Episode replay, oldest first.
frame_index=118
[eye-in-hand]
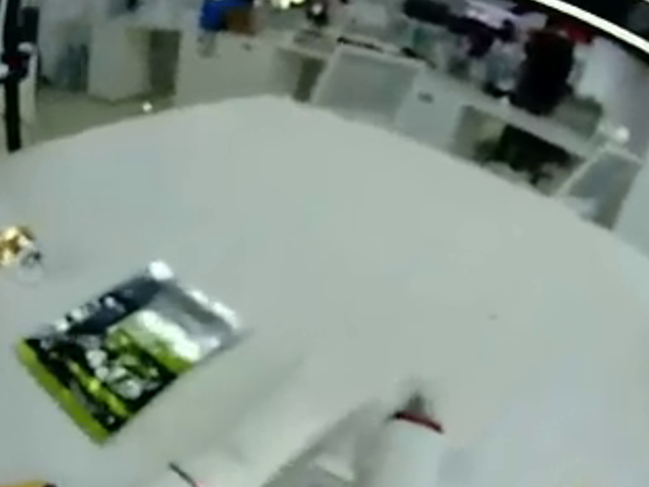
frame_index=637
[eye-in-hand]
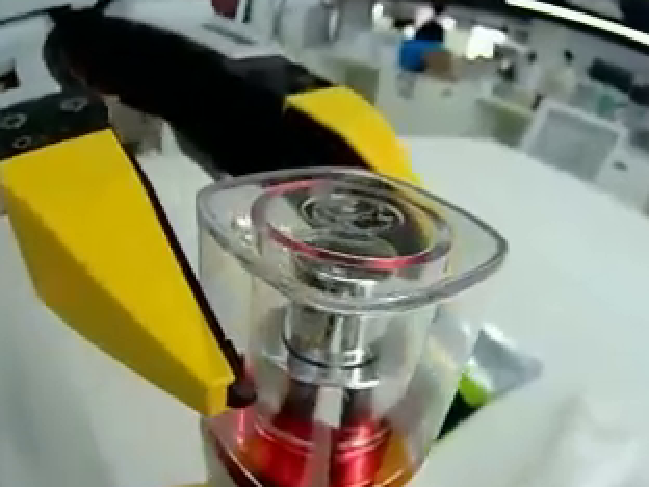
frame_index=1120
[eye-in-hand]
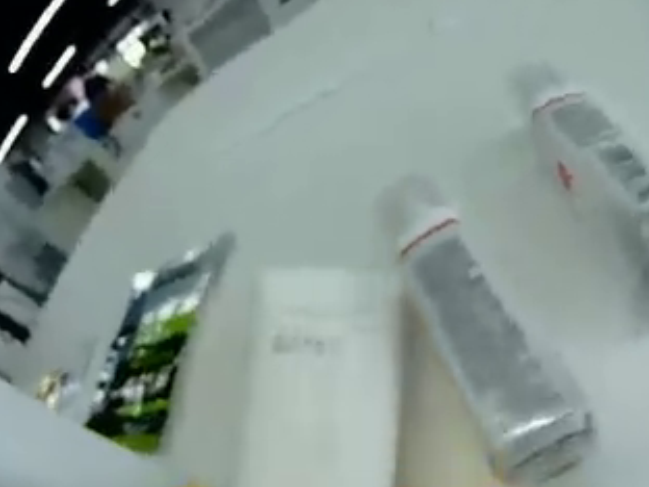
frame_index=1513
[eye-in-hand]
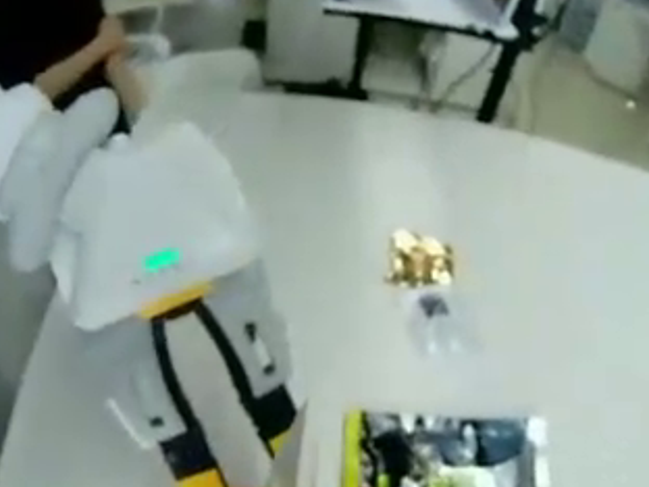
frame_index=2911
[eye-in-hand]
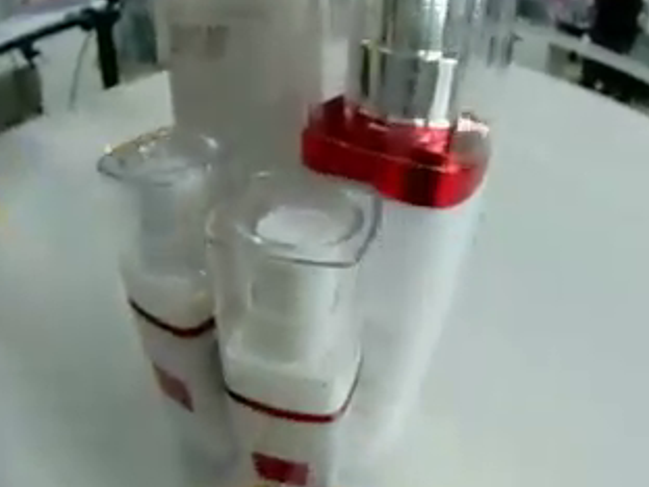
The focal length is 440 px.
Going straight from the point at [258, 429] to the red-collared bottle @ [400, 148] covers 6.9 centimetres.
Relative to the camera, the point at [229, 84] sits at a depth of 10.7 centimetres.
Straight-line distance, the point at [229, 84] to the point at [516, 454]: 17.7 centimetres.
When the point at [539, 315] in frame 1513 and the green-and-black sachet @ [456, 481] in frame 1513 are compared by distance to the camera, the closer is the green-and-black sachet @ [456, 481] in frame 1513.
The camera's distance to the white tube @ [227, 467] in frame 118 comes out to 21.2 centimetres.
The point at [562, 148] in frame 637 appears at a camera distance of 160.2 centimetres.
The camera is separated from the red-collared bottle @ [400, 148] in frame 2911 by 8.2 centimetres.
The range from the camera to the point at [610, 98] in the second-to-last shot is 262.4 centimetres.
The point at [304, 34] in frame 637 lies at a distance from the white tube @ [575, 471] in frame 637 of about 414.1 centimetres.
